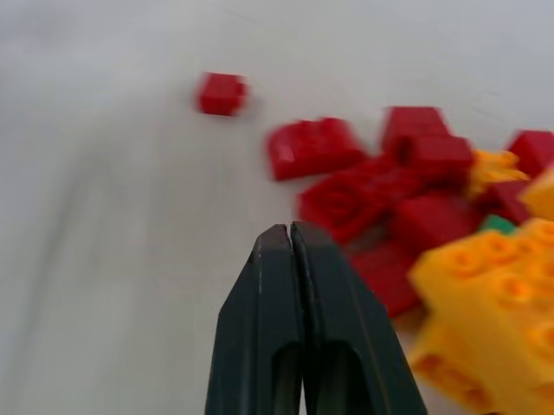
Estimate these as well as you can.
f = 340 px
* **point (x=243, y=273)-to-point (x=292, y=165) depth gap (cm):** 12.7
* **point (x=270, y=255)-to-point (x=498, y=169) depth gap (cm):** 11.6
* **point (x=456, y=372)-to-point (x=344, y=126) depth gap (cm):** 9.6
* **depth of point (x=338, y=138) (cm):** 20.7
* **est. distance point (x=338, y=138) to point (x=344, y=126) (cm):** 1.3
